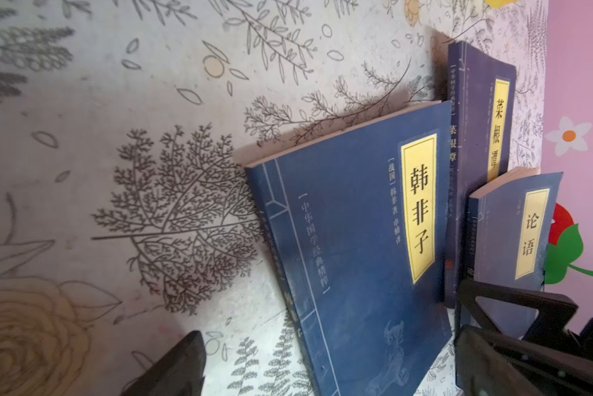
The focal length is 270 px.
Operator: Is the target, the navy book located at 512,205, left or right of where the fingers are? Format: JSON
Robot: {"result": "right"}
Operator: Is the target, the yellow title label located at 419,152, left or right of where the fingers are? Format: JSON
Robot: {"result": "right"}
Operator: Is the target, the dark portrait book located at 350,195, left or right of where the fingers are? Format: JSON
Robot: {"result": "right"}
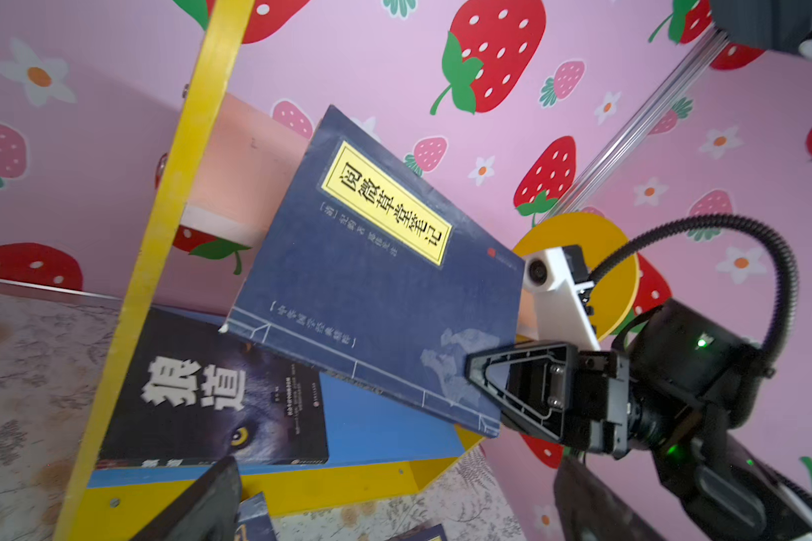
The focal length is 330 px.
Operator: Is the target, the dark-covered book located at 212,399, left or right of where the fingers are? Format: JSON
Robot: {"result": "left"}
